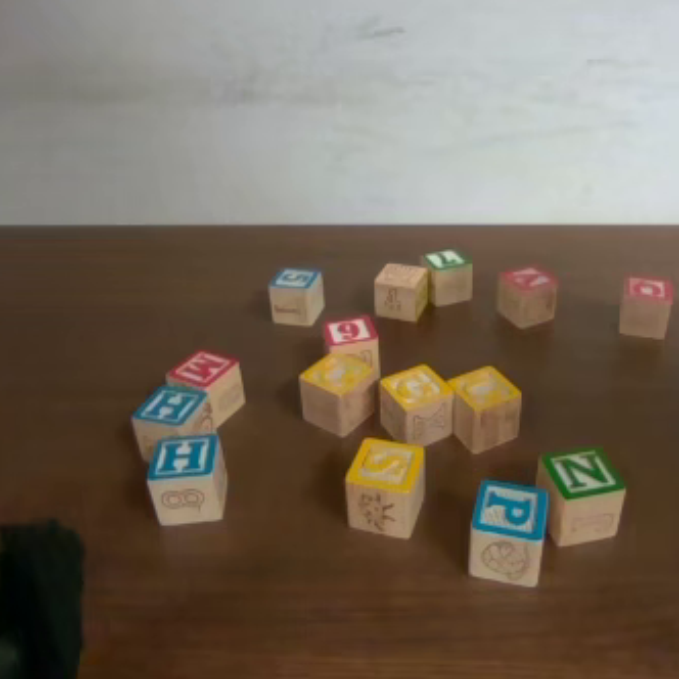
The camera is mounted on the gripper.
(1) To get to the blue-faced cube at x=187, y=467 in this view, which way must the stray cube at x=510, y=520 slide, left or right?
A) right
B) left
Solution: B
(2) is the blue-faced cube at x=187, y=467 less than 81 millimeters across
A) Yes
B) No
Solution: A
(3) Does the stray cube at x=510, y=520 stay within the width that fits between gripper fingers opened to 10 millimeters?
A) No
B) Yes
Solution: A
